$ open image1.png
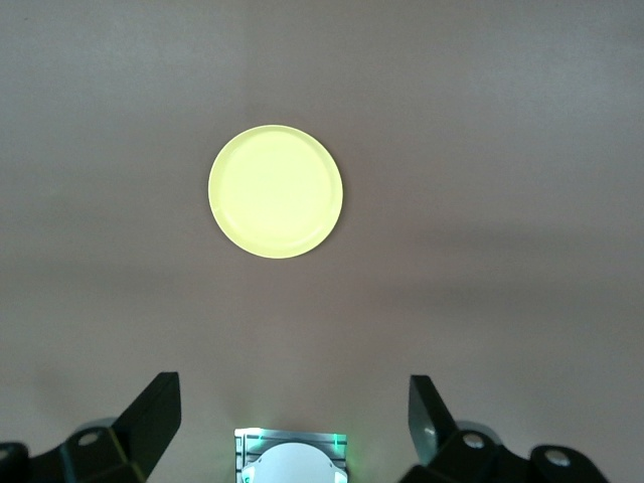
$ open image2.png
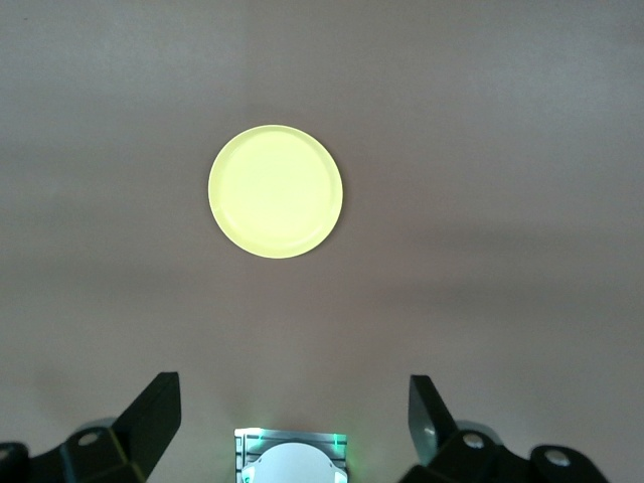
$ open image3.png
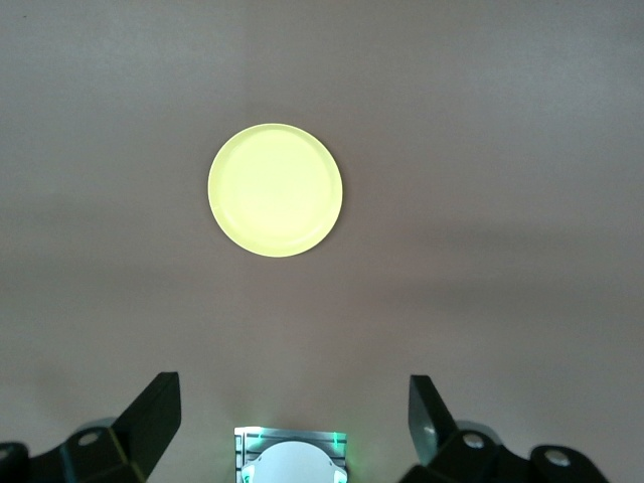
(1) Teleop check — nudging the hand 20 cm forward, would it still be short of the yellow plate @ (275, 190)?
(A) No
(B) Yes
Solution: B
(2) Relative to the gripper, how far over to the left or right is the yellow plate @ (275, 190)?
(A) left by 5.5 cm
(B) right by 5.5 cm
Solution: A
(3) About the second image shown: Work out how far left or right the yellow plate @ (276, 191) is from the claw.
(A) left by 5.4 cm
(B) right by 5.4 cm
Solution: A
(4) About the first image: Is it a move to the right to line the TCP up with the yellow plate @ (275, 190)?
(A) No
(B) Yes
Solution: A
